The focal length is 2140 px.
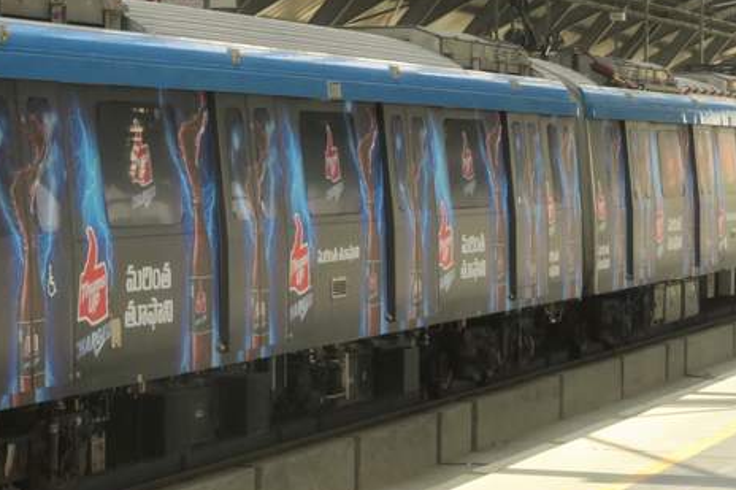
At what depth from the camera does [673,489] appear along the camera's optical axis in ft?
47.1

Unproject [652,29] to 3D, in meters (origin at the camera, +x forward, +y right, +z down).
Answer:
(79.40, 10.37, -7.88)

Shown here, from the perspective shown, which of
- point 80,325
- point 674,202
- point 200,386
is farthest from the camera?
point 674,202

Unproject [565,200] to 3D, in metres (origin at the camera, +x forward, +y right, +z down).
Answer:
(23.47, 2.13, -0.48)

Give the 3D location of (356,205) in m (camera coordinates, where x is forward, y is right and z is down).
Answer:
(17.61, -0.10, -0.33)

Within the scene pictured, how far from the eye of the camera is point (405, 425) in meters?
17.9

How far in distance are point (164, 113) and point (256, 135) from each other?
5.02 ft

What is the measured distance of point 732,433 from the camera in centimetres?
1725

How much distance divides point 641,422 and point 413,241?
2523mm

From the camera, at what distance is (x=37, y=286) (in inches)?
490

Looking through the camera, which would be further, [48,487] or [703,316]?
[703,316]

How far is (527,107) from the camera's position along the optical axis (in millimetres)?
22265

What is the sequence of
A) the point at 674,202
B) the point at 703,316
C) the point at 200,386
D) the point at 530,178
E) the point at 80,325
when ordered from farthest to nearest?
the point at 703,316
the point at 674,202
the point at 530,178
the point at 200,386
the point at 80,325

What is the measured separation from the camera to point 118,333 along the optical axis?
13.4 m

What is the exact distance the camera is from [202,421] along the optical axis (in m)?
15.6

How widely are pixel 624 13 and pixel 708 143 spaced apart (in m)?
37.8

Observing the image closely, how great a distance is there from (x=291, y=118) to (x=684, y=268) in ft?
42.1

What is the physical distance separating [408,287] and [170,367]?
4.81m

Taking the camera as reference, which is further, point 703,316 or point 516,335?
point 703,316

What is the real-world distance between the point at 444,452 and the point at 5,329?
24.4ft

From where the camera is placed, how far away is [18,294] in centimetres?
1219

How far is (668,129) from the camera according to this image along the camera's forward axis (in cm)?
2791

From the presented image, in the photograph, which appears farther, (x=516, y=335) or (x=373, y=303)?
(x=516, y=335)
